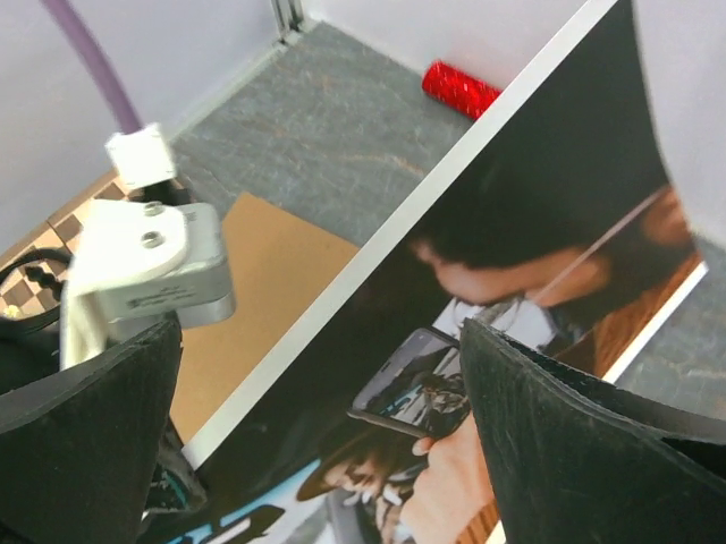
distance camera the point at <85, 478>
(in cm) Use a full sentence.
The camera sees the point at <85, 478> at a depth of 8.6 cm.
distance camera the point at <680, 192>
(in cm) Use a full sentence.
The camera sees the point at <680, 192> at a depth of 50.1 cm.
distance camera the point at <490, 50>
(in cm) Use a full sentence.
The camera sees the point at <490, 50> at a depth of 53.2 cm.
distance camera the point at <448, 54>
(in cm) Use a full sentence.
The camera sees the point at <448, 54> at a depth of 57.8 cm.
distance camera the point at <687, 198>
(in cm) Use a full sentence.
The camera sees the point at <687, 198> at a depth of 50.1 cm.
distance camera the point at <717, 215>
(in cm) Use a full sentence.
The camera sees the point at <717, 215> at a depth of 49.2 cm.
